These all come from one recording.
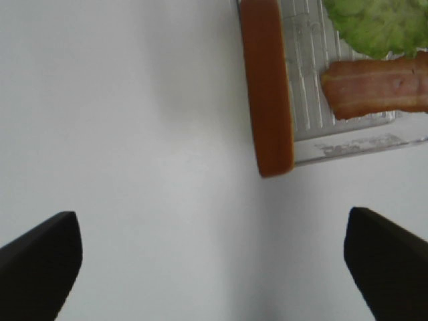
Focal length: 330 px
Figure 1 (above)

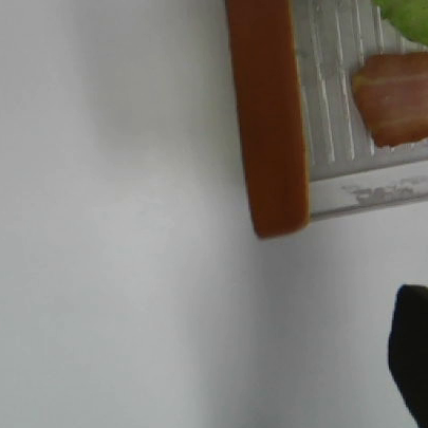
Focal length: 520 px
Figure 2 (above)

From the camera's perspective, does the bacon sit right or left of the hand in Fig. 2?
Right
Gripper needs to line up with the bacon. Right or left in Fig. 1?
Right
